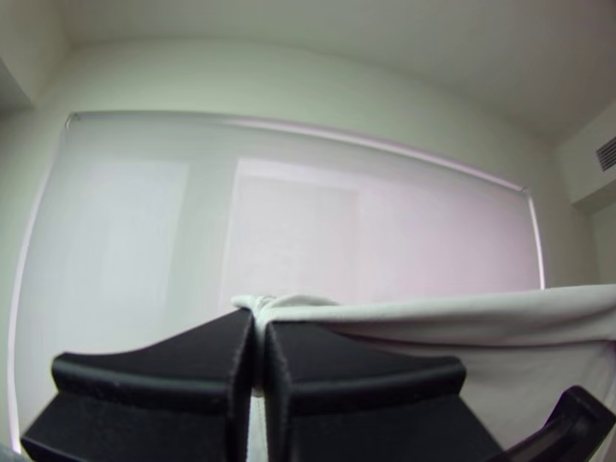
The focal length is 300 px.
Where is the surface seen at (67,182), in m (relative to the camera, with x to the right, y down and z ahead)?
(-0.662, -0.142, 0.616)

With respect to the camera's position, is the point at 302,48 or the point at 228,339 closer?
the point at 228,339

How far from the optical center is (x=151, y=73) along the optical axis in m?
0.734

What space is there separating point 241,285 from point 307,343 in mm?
623

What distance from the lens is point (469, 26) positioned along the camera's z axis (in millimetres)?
637

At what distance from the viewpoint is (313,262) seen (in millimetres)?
706

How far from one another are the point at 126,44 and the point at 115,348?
99.5 cm

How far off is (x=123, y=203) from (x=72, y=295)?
283 millimetres

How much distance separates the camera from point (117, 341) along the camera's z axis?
22.22 inches

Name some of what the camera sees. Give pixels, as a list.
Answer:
- t-shirt (500,320)

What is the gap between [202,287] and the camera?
2.107 ft

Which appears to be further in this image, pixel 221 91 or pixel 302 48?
pixel 302 48

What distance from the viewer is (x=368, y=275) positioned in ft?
2.375

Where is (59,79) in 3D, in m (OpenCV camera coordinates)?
(-0.853, -0.561, 0.667)

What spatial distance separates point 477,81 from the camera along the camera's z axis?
2.745ft

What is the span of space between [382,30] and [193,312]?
3.129ft

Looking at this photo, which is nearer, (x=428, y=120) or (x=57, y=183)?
(x=57, y=183)

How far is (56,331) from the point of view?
1.720 feet
